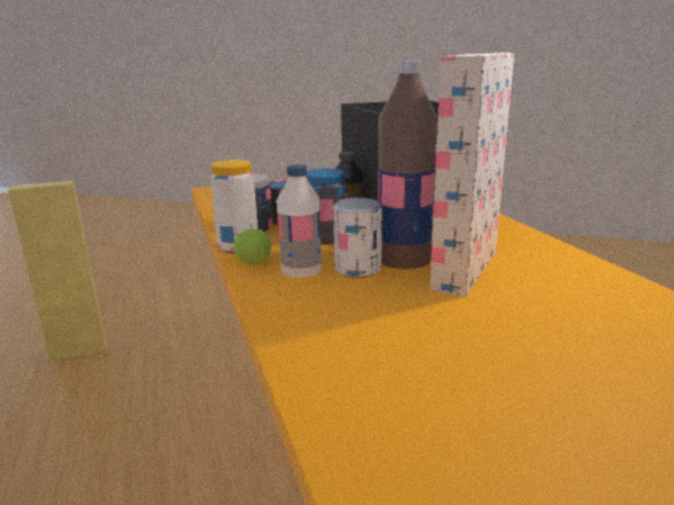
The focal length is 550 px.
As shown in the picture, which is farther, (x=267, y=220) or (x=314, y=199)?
(x=267, y=220)

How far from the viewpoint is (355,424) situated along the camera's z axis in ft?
1.704

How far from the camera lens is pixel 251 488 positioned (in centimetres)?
149.3

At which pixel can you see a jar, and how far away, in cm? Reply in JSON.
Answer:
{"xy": [232, 200], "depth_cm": 93.5}

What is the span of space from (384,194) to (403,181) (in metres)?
0.042

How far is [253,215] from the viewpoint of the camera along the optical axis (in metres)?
0.966

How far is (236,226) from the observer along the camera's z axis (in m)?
0.951

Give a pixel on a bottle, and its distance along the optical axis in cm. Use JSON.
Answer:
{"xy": [407, 172], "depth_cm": 83.5}

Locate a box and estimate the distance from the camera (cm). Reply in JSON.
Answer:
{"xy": [469, 166], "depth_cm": 72.6}

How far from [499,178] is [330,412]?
1.688 ft

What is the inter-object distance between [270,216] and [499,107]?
18.98 inches

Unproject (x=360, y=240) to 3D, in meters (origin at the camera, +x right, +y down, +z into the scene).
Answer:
(0.035, -0.019, 0.833)

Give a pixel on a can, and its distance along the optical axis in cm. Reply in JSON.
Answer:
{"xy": [357, 237], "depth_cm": 83.1}

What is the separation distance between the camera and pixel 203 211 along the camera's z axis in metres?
1.239

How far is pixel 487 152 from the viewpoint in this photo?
775mm

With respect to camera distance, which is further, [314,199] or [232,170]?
[232,170]

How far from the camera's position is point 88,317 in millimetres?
2138

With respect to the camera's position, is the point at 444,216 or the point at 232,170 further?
the point at 232,170

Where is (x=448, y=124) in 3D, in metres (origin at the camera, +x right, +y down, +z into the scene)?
(0.143, -0.164, 0.721)

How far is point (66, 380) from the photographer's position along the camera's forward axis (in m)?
2.024

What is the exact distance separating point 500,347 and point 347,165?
1.805ft
